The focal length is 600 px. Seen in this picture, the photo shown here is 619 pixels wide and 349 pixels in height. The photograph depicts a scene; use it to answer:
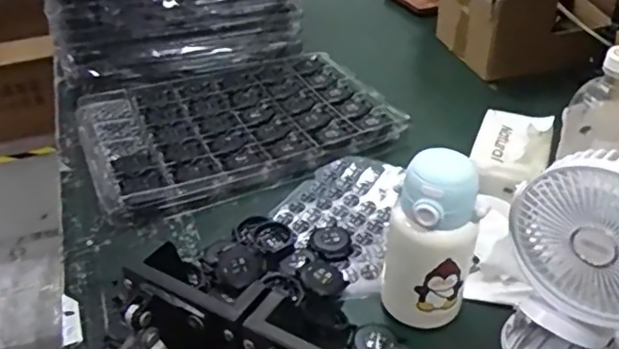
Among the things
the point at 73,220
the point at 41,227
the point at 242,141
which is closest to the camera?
the point at 73,220

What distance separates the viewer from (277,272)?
66.4 cm

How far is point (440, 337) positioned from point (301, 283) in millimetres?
153

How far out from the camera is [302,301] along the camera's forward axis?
0.624 m

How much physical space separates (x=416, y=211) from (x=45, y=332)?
111.5cm

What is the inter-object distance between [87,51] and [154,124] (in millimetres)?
229

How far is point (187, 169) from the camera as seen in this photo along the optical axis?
814 mm

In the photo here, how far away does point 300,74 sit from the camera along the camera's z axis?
1034mm

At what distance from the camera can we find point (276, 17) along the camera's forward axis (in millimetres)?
1129

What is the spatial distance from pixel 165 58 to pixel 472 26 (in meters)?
0.547

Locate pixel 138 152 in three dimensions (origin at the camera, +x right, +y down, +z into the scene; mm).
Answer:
(-249, -32, 869)

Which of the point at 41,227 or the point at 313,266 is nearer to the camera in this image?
the point at 313,266

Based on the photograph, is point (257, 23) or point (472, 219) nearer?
point (472, 219)

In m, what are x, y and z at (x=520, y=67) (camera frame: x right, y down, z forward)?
(0.367, -0.186, 1.056)

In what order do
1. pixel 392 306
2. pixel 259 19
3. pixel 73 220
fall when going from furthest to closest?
1. pixel 259 19
2. pixel 73 220
3. pixel 392 306

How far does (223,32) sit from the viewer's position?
111.5 cm

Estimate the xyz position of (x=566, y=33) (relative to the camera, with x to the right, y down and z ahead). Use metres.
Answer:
(0.441, -0.242, 1.043)

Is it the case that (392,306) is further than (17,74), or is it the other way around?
(17,74)

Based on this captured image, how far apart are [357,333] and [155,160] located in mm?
391

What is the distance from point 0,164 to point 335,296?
2.141 metres

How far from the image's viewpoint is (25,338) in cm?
134.5

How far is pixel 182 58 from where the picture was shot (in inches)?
43.70

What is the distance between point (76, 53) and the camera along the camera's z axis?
40.92 inches
